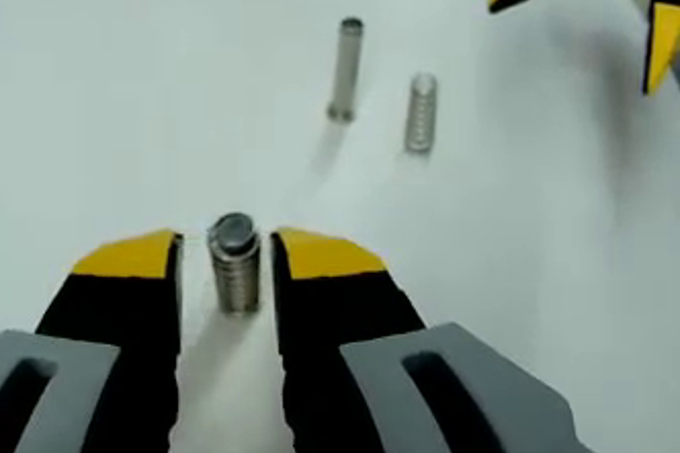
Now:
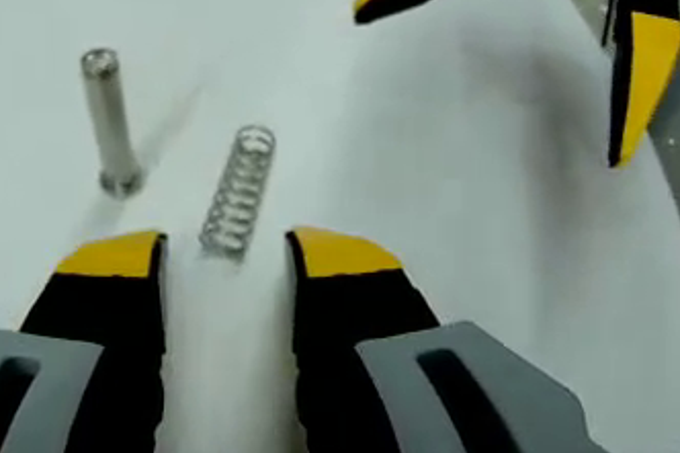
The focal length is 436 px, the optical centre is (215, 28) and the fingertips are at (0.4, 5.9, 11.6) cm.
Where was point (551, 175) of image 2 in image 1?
[610, 131]
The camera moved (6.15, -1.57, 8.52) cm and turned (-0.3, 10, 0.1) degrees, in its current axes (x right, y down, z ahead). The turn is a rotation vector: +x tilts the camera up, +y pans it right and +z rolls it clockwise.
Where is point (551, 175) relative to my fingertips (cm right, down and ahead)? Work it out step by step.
Match in image 1: (610, 131)
Lens distortion: too large to triangulate
Estimated depth ≈ 14.7 cm
Right of the camera ≈ 15.4 cm
Down from the camera ≈ 6.7 cm
Offset = (right, down, depth) - fingertips = (15.4, 6.7, 14.7) - (0.4, 5.9, 11.6) = (15.0, 0.8, 3.1) cm
Would the fingertips close on that exact spot? no
